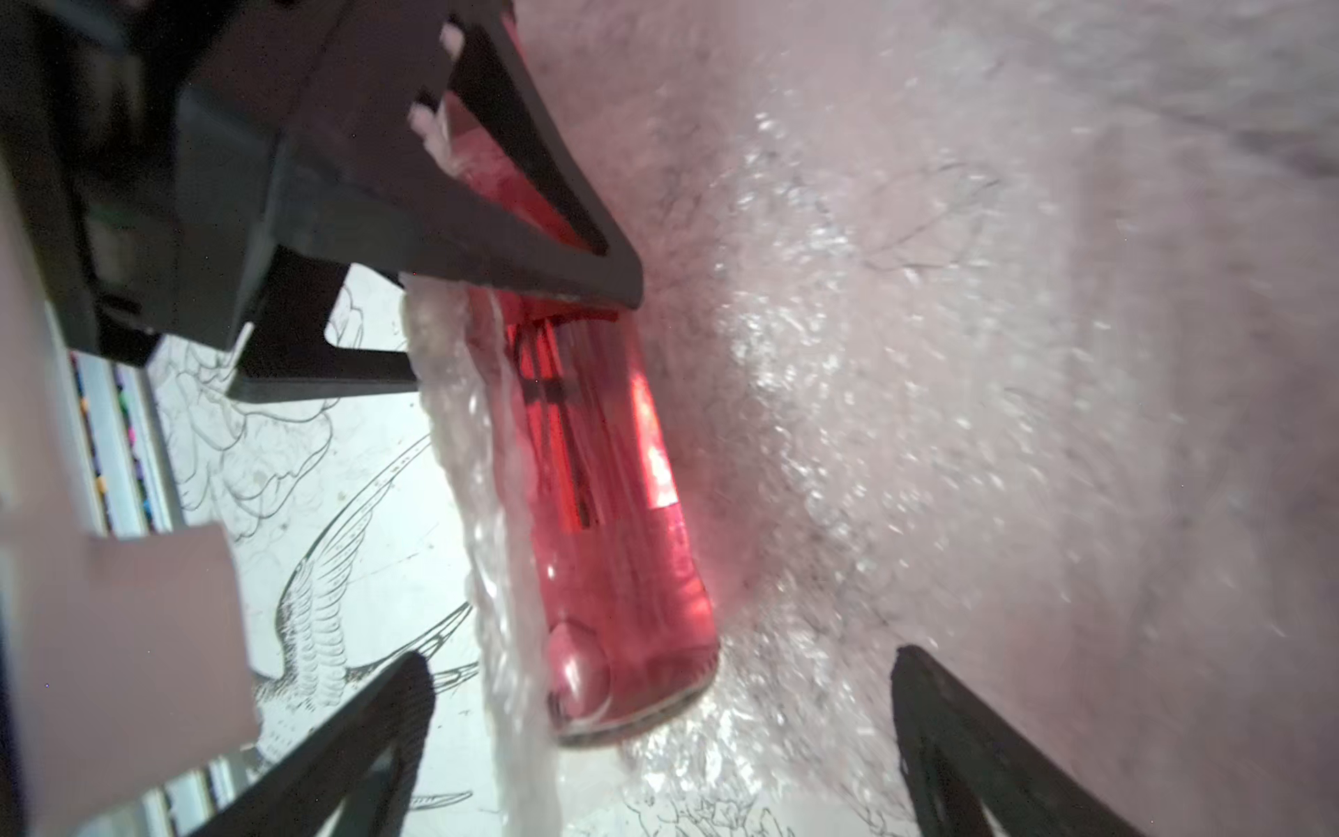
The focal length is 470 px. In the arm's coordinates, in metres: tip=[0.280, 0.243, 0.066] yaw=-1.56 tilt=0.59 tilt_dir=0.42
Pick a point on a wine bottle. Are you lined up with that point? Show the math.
Wine bottle: pixel (615, 507)
Where the gripper would land: (709, 593)
Error right in the picture ~ -0.016 m
Error up in the picture ~ 0.030 m
Picture right, in the arm's axes = (cos(yaw), sin(yaw)) = (cos(-1.56), sin(-1.56)) = (0.011, -1.000)
Picture up, in the arm's axes = (-sin(yaw), cos(yaw)) = (1.000, 0.011)
Move = error right * picture right + error up * picture up = -0.016 * (0.011, -1.000) + 0.030 * (1.000, 0.011) = (0.030, 0.016) m
Target = tip + move = (0.280, 0.243) + (0.030, 0.016) = (0.310, 0.259) m
Distance to move = sqrt(0.030**2 + 0.016**2) = 0.034 m
Lined up (within 0.02 m)? 0.034 >= 0.02, so no
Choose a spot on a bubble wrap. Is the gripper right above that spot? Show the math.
Bubble wrap: pixel (943, 364)
Where the gripper would land: (709, 593)
Error right in the picture ~ 0.069 m
Error up in the picture ~ 0.067 m
Picture right, in the arm's axes = (cos(yaw), sin(yaw)) = (cos(-1.56), sin(-1.56)) = (0.011, -1.000)
Picture up, in the arm's axes = (-sin(yaw), cos(yaw)) = (1.000, 0.011)
Move = error right * picture right + error up * picture up = 0.069 * (0.011, -1.000) + 0.067 * (1.000, 0.011) = (0.068, -0.068) m
Target = tip + move = (0.280, 0.243) + (0.068, -0.068) = (0.348, 0.175) m
Distance to move = sqrt(0.068**2 + (-0.068)**2) = 0.096 m
Lined up (within 0.02 m)? 0.096 >= 0.02, so no
